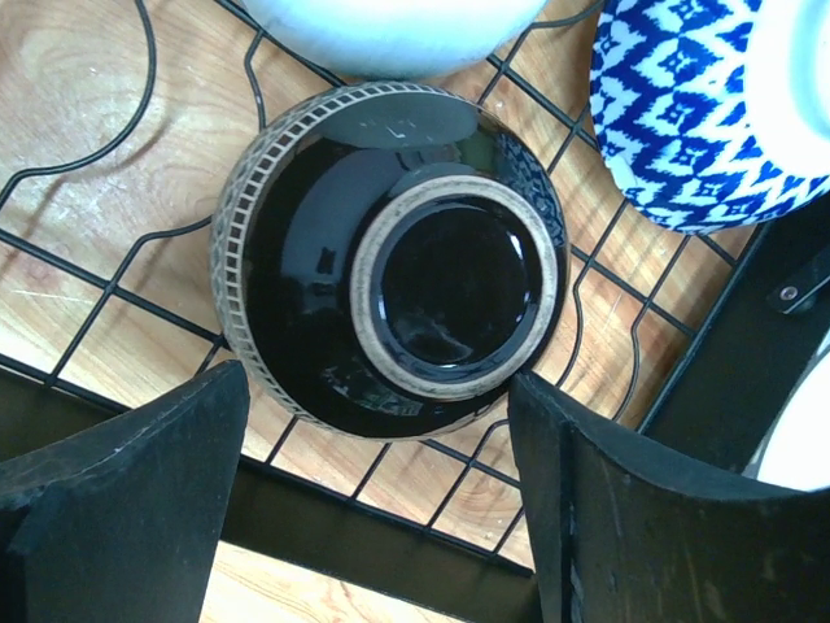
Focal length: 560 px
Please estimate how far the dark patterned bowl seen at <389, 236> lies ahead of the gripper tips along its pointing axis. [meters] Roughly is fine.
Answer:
0.01 meters or so.
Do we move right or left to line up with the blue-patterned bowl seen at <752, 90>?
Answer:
The blue-patterned bowl seen at <752, 90>? right.
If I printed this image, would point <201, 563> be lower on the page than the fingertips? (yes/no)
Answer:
Yes.
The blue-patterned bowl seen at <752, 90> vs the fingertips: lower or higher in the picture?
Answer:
The blue-patterned bowl seen at <752, 90> is higher in the picture.
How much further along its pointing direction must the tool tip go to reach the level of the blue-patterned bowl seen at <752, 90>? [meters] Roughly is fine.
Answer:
0.07 meters or so.
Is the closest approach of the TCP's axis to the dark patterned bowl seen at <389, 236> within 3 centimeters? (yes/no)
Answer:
No.
